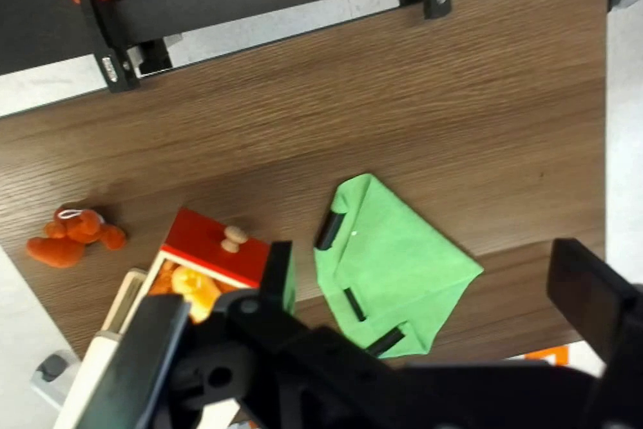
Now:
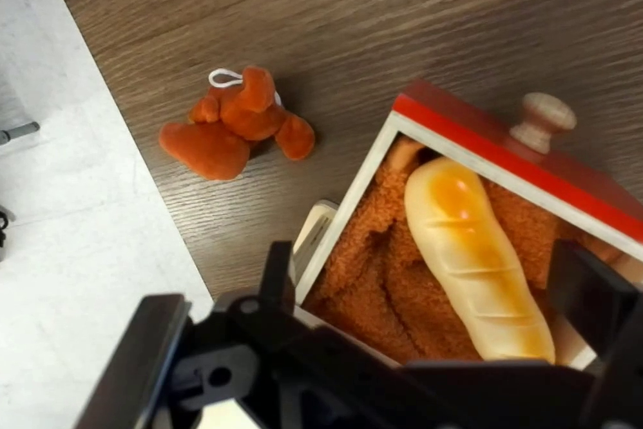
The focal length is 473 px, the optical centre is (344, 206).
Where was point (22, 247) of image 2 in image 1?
out of view
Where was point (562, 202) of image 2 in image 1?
[233, 280]
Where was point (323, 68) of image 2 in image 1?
[127, 201]
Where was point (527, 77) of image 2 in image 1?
[235, 206]
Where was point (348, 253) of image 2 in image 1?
hidden
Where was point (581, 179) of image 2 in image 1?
[249, 263]
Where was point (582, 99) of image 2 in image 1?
[261, 215]
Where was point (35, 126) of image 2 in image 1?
out of view
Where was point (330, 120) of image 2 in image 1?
[134, 227]
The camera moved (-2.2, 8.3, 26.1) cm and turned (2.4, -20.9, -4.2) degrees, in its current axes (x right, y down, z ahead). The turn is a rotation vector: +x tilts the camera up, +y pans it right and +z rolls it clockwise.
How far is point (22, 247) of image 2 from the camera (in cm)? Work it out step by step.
In image 1: out of view, so can't triangulate
Estimated depth ≈ 144.0 cm
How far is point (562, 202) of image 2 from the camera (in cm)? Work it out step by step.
In image 1: (233, 280)
Lens distortion: small
Without the rotation = (233, 280) rotated by (-2.4, 20.9, 4.2) degrees = (402, 297)
Disparity in x = 402 − 562 = -160 px
Pixels from centre = 402 − 344 = 58 px
Depth = (focal length × move right − pixels from centre × move ahead) ÷ disparity = (473 × (-2.2) − 58 × 26.1) ÷ (-160) = (-1040.6 − 1513.8) ÷ (-160) = -2554.4 ÷ (-160) = 16.0 cm
